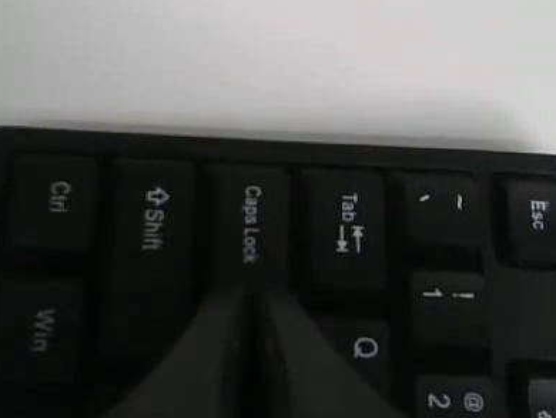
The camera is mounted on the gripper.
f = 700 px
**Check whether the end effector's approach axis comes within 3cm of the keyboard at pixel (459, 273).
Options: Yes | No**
No

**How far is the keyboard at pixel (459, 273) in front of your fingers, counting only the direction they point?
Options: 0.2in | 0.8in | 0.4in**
0.8in

